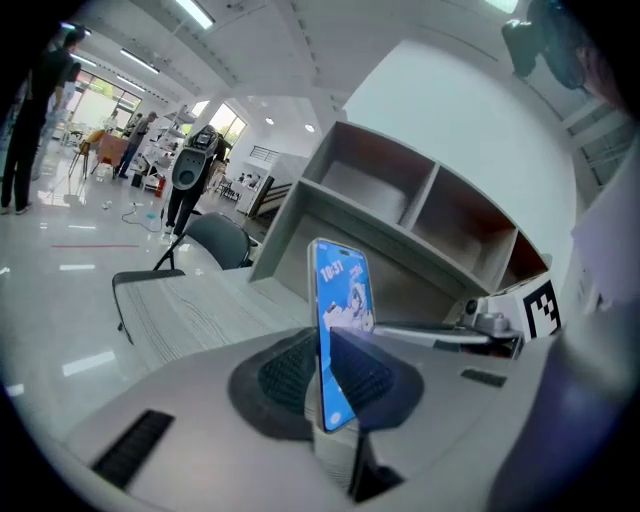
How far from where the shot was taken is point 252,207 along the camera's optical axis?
325.3cm

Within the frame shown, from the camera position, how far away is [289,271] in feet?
1.646

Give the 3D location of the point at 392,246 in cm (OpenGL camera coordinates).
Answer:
(19.6, 2.8, -38.9)

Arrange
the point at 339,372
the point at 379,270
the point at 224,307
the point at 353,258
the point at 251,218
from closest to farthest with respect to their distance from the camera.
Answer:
the point at 339,372 < the point at 353,258 < the point at 224,307 < the point at 379,270 < the point at 251,218

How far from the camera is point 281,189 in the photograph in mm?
3781

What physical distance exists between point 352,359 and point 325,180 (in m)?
0.461

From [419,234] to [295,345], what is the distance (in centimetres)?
44.8

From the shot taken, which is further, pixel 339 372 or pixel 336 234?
pixel 336 234

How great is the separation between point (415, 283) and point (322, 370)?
0.416 metres

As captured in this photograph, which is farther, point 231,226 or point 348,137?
point 231,226

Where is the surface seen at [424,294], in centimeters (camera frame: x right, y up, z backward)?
(31.8, -11.6, -40.2)

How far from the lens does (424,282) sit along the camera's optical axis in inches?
15.72

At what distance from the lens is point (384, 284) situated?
1.421 feet

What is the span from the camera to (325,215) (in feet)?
1.470

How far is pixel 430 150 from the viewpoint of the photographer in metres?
0.343

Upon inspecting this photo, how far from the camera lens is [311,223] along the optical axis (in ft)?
1.551

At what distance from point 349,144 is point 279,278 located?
0.480 m

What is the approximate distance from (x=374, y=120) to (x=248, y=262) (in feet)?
2.123

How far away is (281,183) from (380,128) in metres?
3.844

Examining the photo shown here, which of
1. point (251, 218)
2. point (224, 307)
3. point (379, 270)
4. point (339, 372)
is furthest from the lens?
point (251, 218)

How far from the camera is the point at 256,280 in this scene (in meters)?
0.464

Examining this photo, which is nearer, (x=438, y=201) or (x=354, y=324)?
(x=354, y=324)

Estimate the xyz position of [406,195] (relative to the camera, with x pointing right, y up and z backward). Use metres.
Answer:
(0.246, 0.175, -0.381)
